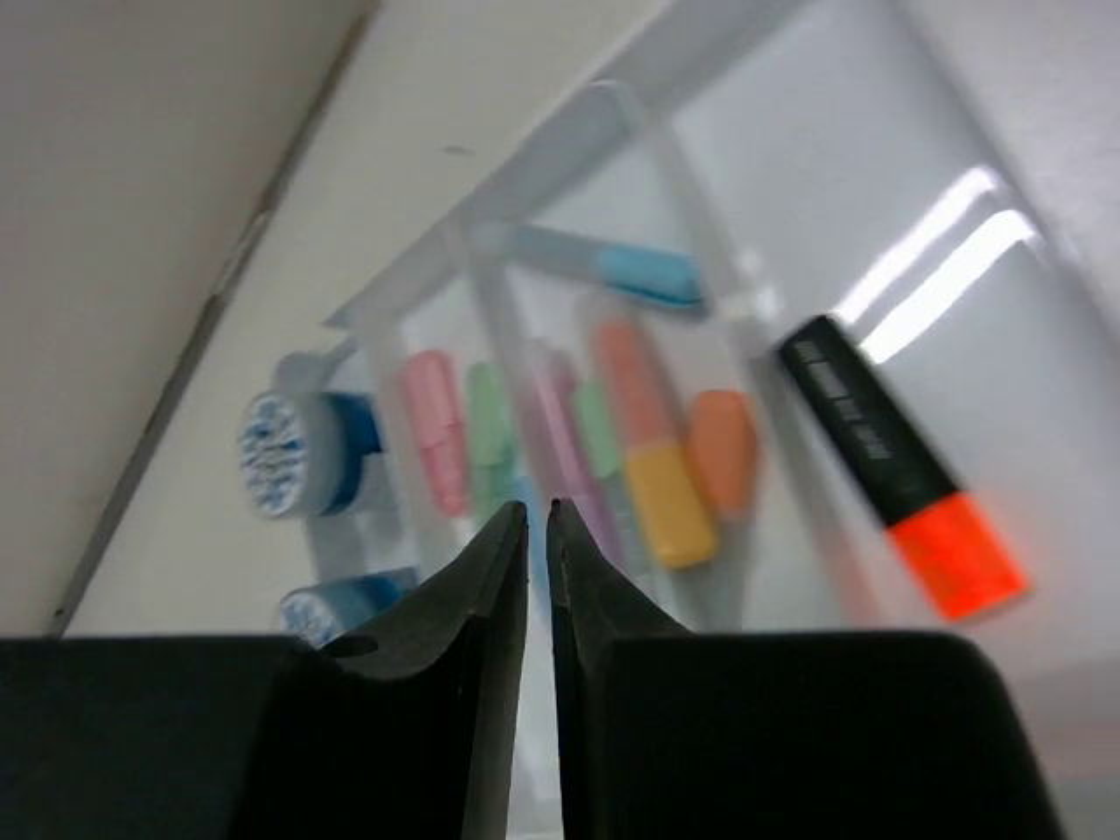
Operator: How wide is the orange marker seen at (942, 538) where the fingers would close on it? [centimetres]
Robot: 2.3 cm
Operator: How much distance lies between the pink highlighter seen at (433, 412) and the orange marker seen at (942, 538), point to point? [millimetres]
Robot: 230 mm
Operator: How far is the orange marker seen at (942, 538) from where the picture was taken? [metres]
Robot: 0.206 m
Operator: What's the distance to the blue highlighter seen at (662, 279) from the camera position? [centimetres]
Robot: 26.6 cm
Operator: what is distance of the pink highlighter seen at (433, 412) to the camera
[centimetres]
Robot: 34.6 cm
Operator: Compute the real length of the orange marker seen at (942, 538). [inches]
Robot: 4.0 in
